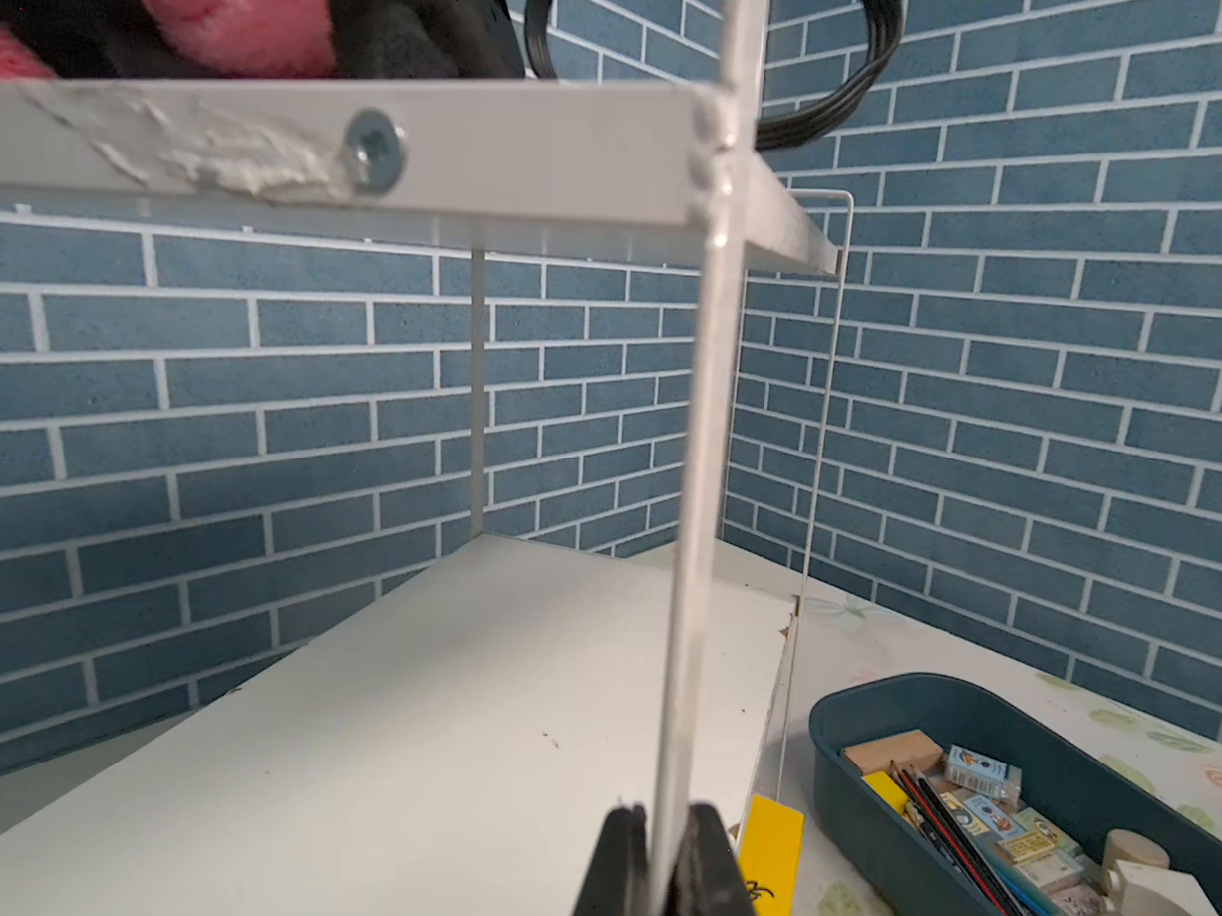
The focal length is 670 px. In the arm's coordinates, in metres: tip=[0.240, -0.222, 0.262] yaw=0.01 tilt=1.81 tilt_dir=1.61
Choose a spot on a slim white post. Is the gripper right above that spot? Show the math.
Slim white post: pixel (692, 536)
Going straight down, the gripper lands: below the picture
Offset right in the picture ≈ 0.000 m
Offset up in the picture ≈ -0.013 m (measured parallel to the ground, though from here the point appears above the landing spot)
Picture right, in the arm's axes = (cos(yaw), sin(yaw)) = (cos(0.01), sin(0.01)) = (1.000, 0.010)
Picture up, in the arm's axes = (-sin(yaw), cos(yaw)) = (-0.010, 1.000)
Move = offset right × picture right + offset up × picture up = 0.000 × (1.000, 0.010) + (-0.013) × (-0.010, 1.000) = (0.000, -0.013) m
Target = tip + move = (0.240, -0.222) + (0.000, -0.013) = (0.240, -0.235) m
Length of the move = √(0.000² + (-0.013)²) = 0.013 m
Lined up (within 0.02 m)? 0.013 < 0.02, so yes
